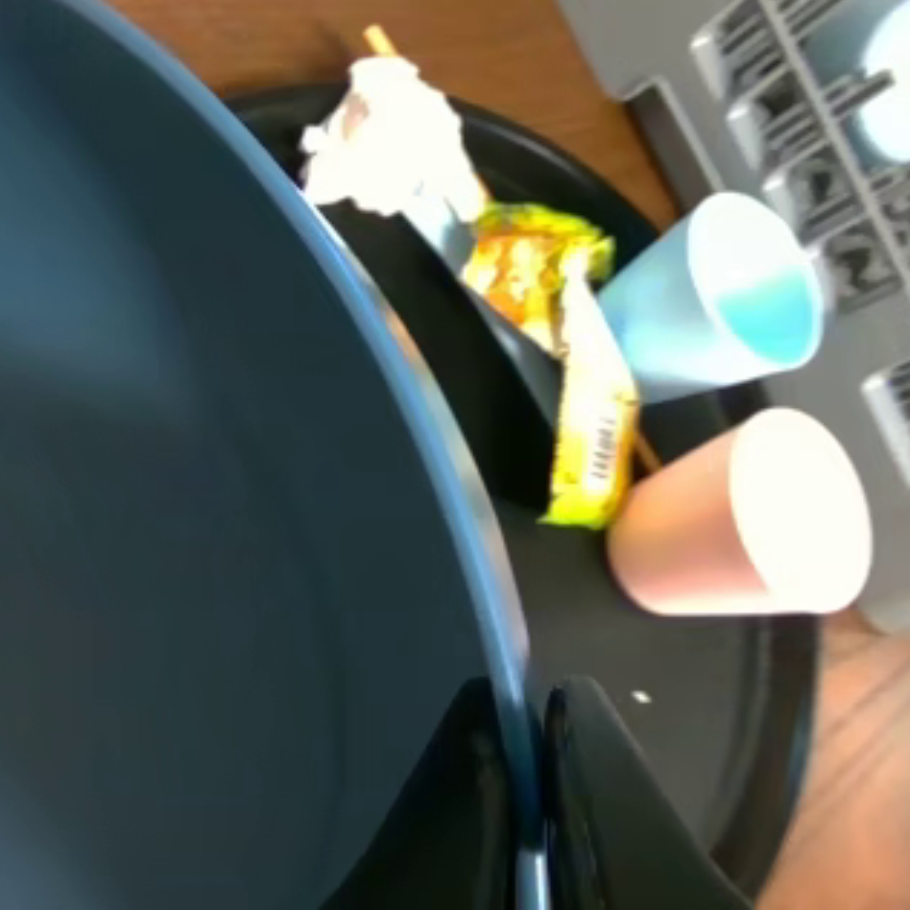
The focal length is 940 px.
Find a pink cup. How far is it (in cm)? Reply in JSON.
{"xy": [738, 537], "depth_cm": 32.9}
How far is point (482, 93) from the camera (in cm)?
44.9
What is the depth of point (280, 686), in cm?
12.9
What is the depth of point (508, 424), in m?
0.387
